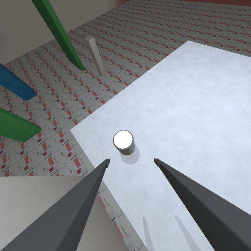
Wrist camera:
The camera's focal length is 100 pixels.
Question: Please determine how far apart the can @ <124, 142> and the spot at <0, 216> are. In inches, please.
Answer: ~20.9 in

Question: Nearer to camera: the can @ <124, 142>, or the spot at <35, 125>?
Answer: The can @ <124, 142>

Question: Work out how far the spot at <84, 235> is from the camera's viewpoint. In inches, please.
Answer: ~22.5 in

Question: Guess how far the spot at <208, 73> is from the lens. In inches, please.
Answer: ~22.3 in

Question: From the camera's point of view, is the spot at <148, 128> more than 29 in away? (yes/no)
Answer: No

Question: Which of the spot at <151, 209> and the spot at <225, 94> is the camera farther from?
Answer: The spot at <225, 94>

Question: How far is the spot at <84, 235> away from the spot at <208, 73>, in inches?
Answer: ~47.1 in

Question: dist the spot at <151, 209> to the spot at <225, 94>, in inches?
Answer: ~24.7 in

